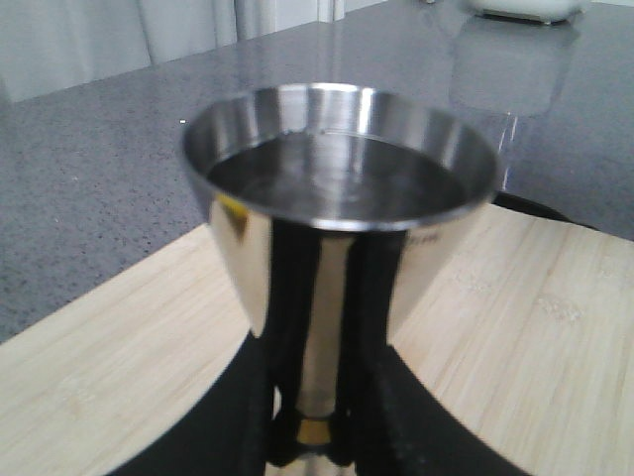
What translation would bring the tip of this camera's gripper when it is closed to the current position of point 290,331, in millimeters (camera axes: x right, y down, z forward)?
(-4, -16, -43)

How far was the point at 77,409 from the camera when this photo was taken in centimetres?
18.3

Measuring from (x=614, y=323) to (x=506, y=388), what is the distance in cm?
7.3

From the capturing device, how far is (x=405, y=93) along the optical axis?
552 mm

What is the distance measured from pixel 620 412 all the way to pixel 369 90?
0.173 meters

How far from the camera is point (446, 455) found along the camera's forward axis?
0.067 meters

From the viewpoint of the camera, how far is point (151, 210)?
1.098ft

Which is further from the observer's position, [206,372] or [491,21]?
[491,21]

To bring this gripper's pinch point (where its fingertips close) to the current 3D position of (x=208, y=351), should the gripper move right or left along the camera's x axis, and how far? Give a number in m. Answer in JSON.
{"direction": "left", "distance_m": 0.046}

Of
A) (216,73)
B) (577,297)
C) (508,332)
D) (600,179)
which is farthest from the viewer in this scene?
(216,73)

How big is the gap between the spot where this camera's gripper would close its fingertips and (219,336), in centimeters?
11.1

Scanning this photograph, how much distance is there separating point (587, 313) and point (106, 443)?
8.44 inches

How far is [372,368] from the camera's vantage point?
0.274 feet

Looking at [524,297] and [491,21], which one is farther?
[491,21]

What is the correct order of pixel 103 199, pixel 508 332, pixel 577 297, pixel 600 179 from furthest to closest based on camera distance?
pixel 600 179, pixel 103 199, pixel 577 297, pixel 508 332

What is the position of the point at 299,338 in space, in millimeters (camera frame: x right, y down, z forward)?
(-3, 18, 74)

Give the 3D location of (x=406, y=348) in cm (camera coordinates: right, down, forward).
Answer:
(3.9, 5.7, 21.4)

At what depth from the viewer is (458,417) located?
0.611ft

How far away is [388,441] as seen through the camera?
0.226 feet

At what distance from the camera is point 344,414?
0.267 ft

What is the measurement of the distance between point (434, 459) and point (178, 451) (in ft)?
0.109

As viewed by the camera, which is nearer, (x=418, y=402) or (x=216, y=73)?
(x=418, y=402)

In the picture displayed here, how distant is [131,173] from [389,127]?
321mm

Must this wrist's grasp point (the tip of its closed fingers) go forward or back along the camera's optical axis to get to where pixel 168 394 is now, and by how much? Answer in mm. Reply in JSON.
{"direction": "forward", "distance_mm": 75}

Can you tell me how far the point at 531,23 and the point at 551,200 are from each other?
2.141 ft

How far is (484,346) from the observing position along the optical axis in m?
0.216

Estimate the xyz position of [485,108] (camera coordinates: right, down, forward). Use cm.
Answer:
(17.7, -11.5, 51.7)
